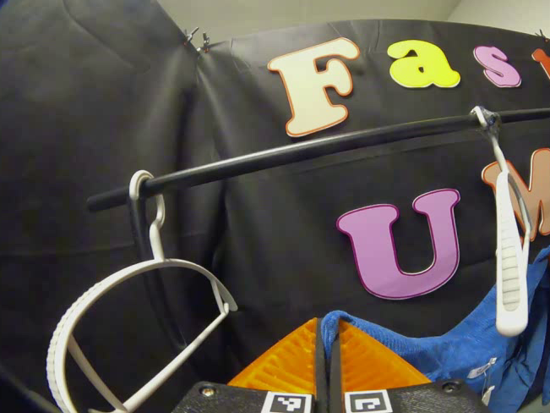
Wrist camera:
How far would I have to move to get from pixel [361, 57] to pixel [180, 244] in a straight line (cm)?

71.2 cm.

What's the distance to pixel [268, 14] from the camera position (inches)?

51.3 in.

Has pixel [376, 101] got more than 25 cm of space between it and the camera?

Yep.

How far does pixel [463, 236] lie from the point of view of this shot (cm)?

56.8 cm.

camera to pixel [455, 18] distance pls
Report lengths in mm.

1240 mm.

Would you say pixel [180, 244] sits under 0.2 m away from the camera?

Nope.

